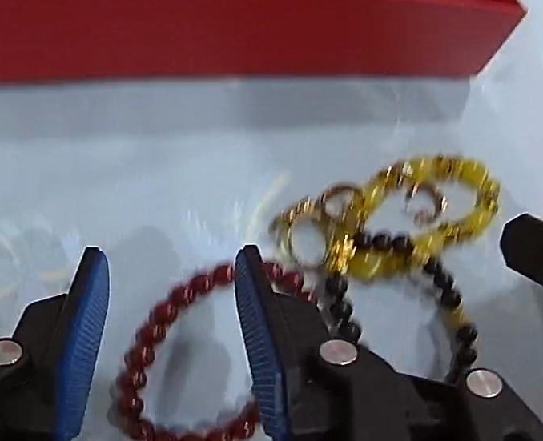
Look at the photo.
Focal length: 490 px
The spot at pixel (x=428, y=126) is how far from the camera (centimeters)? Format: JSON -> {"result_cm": 21.3}
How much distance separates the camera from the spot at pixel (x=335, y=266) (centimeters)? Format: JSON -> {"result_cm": 16.2}
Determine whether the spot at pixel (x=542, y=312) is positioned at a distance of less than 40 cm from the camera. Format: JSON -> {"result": true}
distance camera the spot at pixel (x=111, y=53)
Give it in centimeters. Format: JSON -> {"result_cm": 15.4}
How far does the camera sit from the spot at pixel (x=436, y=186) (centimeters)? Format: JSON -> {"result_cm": 19.9}
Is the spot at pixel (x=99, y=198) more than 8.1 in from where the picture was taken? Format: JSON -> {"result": false}
